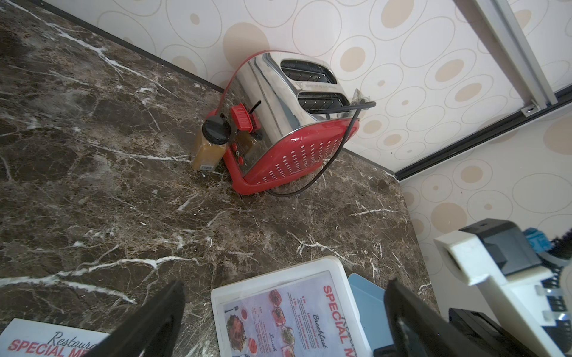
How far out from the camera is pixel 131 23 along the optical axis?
40.3cm

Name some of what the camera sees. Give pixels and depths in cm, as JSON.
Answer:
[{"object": "small bottle", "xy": [210, 145], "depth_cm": 31.3}]

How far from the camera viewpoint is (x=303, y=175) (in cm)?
52.6

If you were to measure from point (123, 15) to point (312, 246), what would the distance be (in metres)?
0.586

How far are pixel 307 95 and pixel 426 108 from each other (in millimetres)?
481

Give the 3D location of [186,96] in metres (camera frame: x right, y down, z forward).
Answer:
(-0.207, -0.164, 0.430)

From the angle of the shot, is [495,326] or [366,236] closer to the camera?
[495,326]

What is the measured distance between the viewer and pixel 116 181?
302mm

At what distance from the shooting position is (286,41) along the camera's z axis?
0.443 m

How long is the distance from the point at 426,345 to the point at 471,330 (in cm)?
15.2

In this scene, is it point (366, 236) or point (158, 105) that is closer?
point (158, 105)

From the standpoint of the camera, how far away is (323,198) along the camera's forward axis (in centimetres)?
53.4

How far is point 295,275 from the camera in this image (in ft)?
0.703

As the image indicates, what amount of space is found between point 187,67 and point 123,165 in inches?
11.04

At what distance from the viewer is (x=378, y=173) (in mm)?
758

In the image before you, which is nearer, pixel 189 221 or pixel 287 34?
pixel 189 221

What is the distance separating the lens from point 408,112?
0.615 metres

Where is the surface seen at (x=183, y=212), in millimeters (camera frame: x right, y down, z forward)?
(-168, 54, 334)
